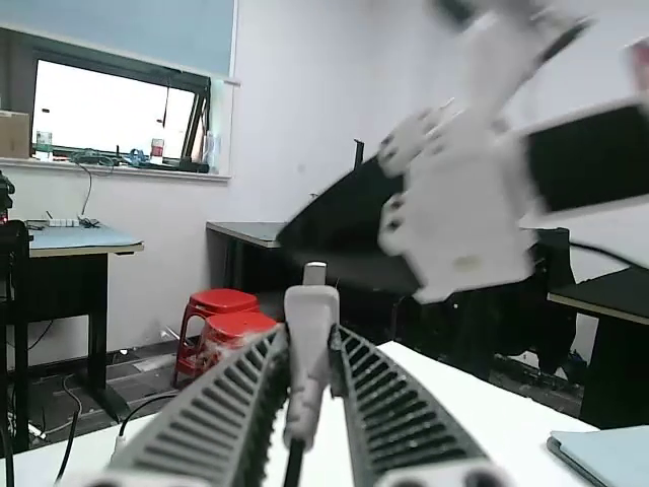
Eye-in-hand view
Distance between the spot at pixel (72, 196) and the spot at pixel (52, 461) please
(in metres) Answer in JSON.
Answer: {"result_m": 1.80}
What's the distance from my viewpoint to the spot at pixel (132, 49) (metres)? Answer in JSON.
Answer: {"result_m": 2.04}
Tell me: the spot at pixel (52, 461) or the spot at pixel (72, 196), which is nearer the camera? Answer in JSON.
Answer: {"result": "spot at pixel (52, 461)"}
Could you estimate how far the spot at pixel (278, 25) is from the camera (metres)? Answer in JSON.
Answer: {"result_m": 2.52}
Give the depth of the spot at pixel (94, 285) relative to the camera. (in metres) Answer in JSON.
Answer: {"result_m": 1.80}
